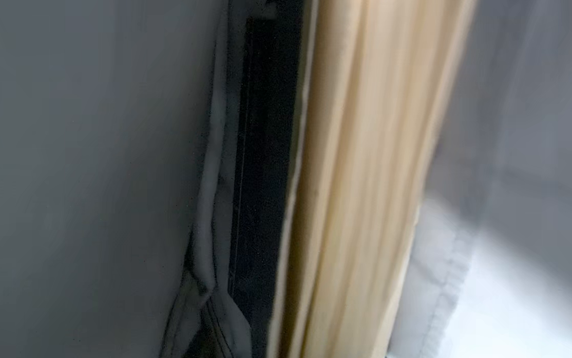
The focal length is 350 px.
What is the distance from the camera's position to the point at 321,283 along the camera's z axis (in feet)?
0.232

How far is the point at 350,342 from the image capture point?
0.077m

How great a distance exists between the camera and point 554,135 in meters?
0.085

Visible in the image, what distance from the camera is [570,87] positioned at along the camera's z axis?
0.079 metres

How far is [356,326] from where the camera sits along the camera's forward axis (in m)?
0.077

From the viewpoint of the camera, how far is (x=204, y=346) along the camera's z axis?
88 mm
